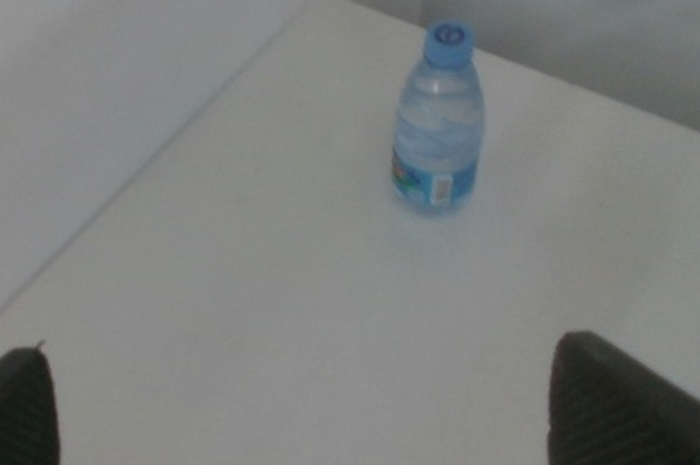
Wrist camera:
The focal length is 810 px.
**Question:** Does the bottle sit on the left-hand side of the gripper in this picture? Format: JSON
**Answer:** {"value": false}

**Question:** Ignoring left-right and up-down, how far ahead of the fingers along the tool axis is the bottle? Use millimeters. Format: JSON
**Answer:** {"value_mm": 425}

